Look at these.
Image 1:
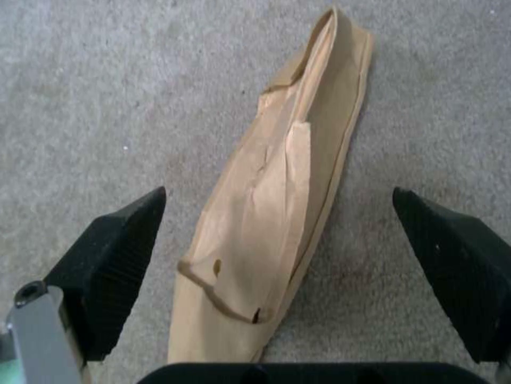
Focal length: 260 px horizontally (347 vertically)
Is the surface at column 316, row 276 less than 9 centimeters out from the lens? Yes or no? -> No
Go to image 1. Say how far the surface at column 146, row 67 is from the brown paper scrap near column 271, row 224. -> Around 18.4 centimeters
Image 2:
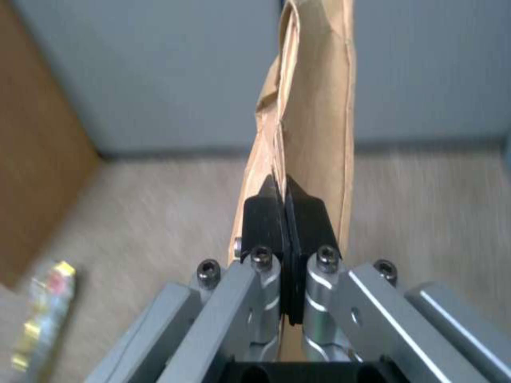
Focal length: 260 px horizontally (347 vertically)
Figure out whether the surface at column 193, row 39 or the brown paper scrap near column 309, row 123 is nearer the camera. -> The brown paper scrap near column 309, row 123
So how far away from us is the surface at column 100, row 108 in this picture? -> Around 64.7 centimeters
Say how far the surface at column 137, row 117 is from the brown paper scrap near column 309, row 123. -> Around 60.4 centimeters
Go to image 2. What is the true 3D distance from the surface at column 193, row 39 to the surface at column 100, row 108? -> Around 31.5 centimeters
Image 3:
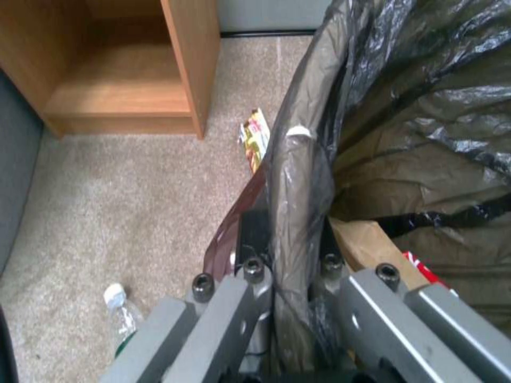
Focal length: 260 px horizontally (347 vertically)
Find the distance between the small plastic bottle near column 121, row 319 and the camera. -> Around 50.4 centimeters
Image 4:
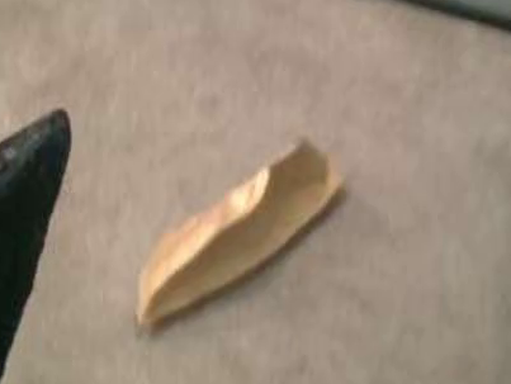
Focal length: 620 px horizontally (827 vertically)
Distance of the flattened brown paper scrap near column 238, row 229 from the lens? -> Around 54.1 centimeters
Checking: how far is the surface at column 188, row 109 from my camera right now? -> Around 70.6 centimeters
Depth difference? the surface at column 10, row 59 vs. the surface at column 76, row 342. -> Around 23.6 centimeters
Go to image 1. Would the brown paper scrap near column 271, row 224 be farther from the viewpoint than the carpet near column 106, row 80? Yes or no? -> No
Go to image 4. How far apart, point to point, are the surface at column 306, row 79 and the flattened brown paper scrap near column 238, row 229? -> Around 25.3 centimeters
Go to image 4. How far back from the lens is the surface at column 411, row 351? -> Around 51.9 centimeters
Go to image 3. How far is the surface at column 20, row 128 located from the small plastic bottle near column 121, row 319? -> Around 42.6 centimeters
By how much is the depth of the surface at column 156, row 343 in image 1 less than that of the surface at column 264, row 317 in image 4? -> 37.0 centimeters
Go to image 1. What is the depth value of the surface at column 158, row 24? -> Around 25.0 centimeters
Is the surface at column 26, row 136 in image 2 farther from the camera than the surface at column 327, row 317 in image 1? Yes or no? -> Yes
